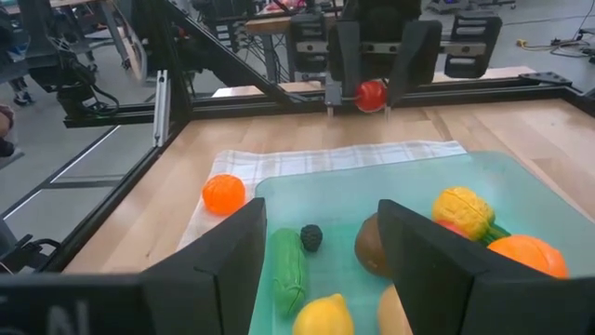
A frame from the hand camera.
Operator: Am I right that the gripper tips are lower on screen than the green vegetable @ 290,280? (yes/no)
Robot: No.
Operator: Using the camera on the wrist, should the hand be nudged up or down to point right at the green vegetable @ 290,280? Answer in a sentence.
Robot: In the camera picture, the jaws need to travel toward the green vegetable @ 290,280 by going down.
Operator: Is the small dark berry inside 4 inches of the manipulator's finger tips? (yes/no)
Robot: no
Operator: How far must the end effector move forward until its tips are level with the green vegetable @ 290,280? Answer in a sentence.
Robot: In the pointing direction, the distance still to close between the jaws and the green vegetable @ 290,280 is 4.2 inches.
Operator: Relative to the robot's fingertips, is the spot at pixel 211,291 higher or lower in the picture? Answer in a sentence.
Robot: In the picture, the spot at pixel 211,291 appears lower than the robot's fingertips.
